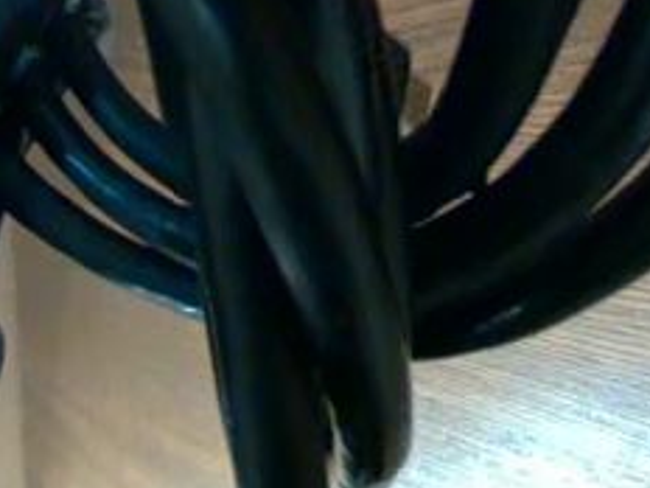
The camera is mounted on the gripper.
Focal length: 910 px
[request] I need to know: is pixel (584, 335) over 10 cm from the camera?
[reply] yes
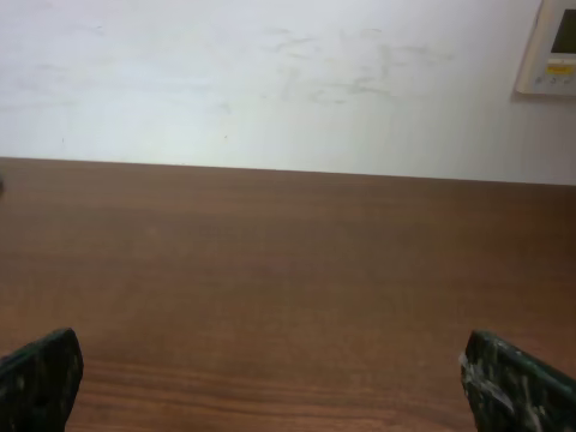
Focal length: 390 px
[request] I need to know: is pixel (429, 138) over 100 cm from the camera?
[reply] no
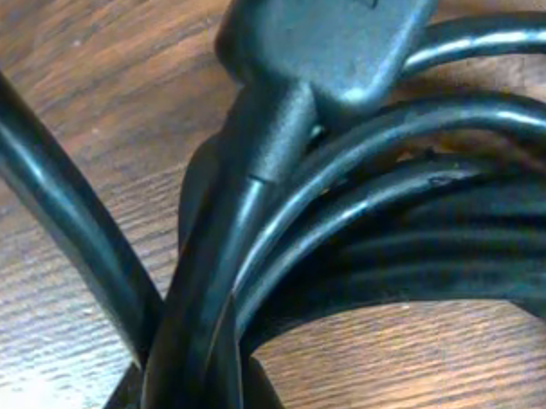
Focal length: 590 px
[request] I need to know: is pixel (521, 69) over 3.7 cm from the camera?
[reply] yes
